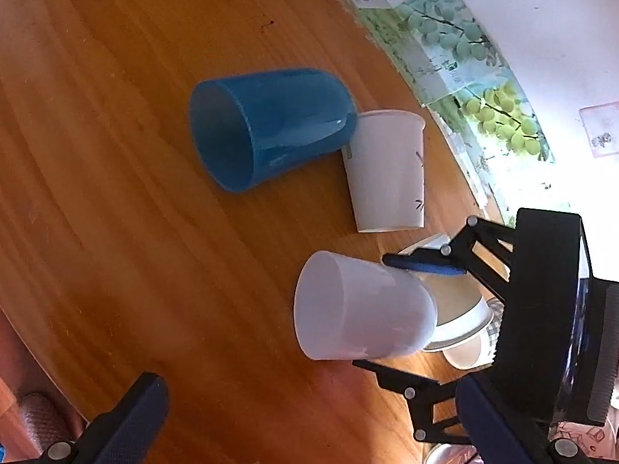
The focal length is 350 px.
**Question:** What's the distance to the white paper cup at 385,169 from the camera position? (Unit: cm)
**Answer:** 23.5 cm

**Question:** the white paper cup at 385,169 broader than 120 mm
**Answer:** No

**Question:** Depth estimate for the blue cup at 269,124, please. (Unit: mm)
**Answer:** 175 mm

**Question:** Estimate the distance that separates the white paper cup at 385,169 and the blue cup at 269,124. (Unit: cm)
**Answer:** 9.7 cm

